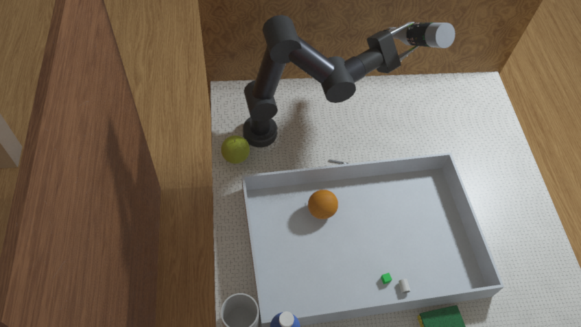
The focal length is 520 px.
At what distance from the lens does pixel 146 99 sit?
2.491 m

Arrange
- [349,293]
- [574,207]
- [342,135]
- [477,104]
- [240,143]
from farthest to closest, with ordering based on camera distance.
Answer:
[574,207], [477,104], [342,135], [240,143], [349,293]

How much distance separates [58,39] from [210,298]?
4.110ft

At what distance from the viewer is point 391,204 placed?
4.766ft

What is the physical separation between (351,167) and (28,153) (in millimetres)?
840

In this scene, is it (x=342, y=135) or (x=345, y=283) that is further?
(x=342, y=135)

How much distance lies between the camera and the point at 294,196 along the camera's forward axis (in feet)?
4.748

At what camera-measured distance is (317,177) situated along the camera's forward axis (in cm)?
145.4

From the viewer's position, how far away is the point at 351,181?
1.484 meters

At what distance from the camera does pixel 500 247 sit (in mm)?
1403

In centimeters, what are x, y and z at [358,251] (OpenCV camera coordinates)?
(18.2, 23.3, 136.9)

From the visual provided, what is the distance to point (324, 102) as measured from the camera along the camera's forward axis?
1.641 m

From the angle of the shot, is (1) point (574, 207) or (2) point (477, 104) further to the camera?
(1) point (574, 207)

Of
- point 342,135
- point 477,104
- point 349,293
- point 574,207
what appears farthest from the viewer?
point 574,207

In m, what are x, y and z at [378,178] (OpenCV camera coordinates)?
(0.255, 0.042, 1.497)

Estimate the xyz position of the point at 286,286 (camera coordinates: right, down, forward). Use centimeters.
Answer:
(-0.9, 31.1, 130.5)

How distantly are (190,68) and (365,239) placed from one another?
5.173ft

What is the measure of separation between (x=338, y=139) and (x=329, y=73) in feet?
1.151

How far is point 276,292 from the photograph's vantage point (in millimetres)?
1295

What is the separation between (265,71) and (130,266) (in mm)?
724

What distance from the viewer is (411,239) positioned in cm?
139.6

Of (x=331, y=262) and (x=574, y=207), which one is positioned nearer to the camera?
(x=331, y=262)

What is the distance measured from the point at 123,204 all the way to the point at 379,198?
73.7 centimetres
